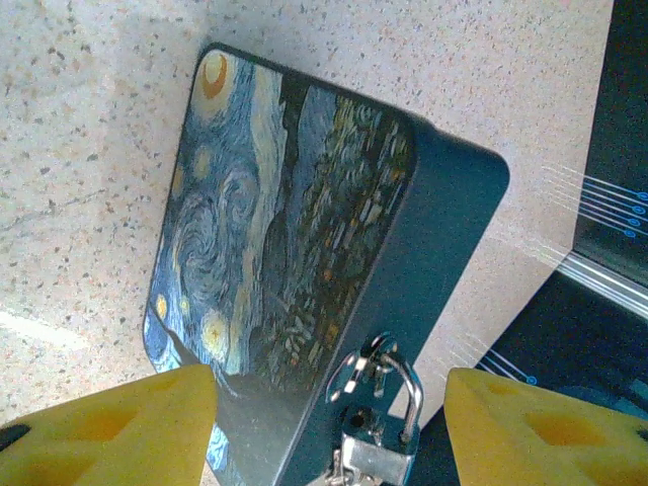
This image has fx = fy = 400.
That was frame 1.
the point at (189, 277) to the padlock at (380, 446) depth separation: 0.03 meters
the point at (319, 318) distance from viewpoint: 0.13 meters
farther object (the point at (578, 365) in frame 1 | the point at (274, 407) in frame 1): the point at (578, 365) in frame 1
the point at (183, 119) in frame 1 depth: 0.19 meters
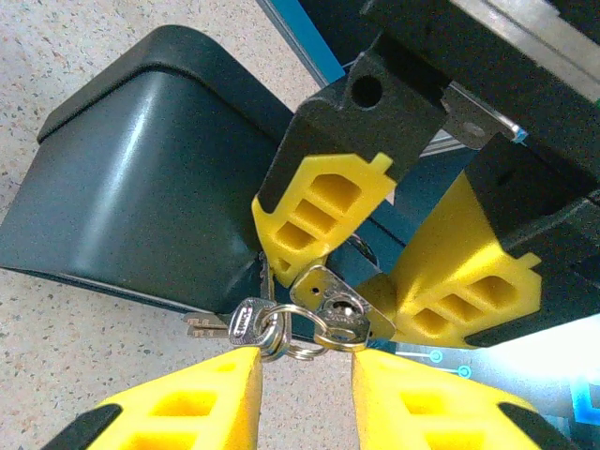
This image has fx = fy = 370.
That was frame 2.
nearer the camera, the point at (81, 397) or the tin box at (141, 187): the tin box at (141, 187)
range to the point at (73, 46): 0.25 meters
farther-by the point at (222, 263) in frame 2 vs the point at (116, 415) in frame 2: 0.06 meters
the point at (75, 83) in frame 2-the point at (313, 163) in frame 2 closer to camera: the point at (313, 163) in frame 2
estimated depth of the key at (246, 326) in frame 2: 0.10 meters
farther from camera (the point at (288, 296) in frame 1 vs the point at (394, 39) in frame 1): the point at (394, 39) in frame 1
